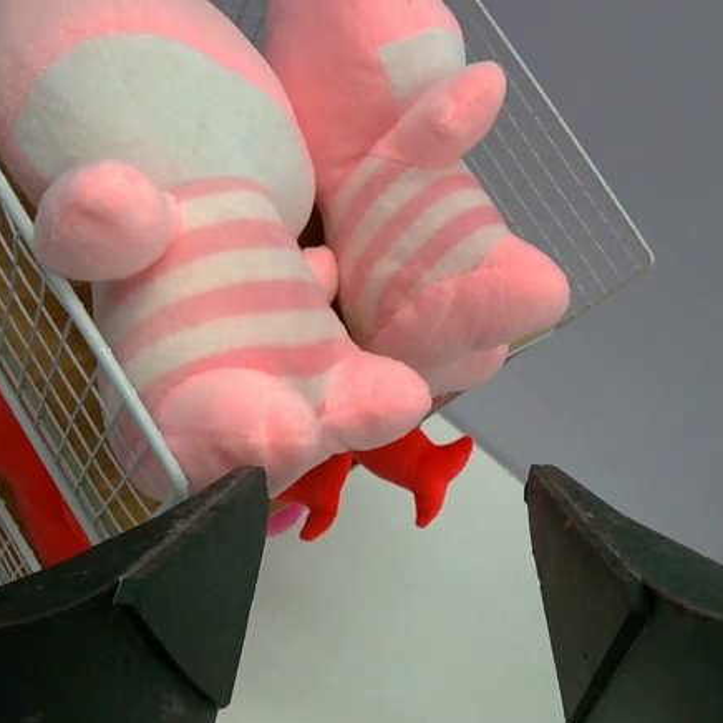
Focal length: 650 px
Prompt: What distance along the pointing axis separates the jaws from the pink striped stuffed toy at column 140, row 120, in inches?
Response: Approximately 3.3 in.

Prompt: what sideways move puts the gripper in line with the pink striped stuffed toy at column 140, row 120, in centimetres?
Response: 6.8 cm left.

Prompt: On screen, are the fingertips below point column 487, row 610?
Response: No.

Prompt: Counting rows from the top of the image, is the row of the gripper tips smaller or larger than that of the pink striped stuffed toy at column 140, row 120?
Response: Larger.

